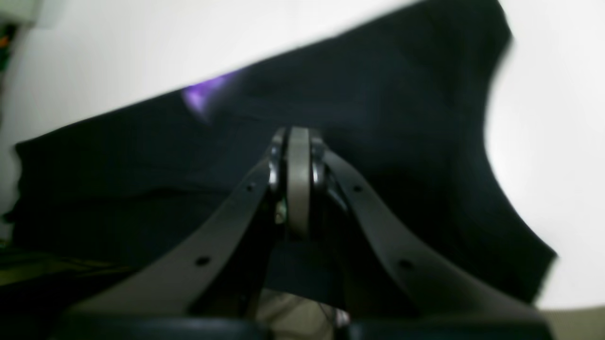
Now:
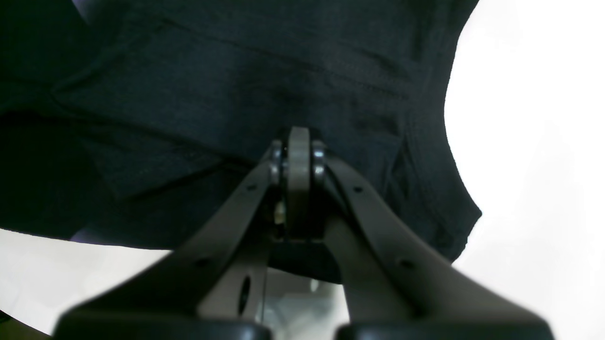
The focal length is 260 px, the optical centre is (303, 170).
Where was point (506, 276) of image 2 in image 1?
[548, 158]
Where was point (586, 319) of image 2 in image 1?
out of view
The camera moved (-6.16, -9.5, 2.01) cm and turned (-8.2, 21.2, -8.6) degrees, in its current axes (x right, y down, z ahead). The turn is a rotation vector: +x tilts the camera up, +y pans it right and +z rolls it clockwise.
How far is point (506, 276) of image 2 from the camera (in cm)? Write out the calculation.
In image 1: (548, 158)
Lens distortion: small
With the camera's turn undone = (548, 158) rotated by (8.2, -21.2, 8.6) degrees = (411, 150)
Shift in y = 150 - 276 = -126 px
Pixels from centre = 150 - 170 = -20 px
Depth = (focal length × move down - pixels from centre × move ahead) / shift = (260 × (-9.5) - (-20) × 2.01) / (-126) = (-2470 - (-40.2)) / (-126) = -2429.8 / (-126) = 19.3 cm
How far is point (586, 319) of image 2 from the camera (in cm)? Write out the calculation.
In image 1: out of view, so can't triangulate
Depth ≈ 19.2 cm
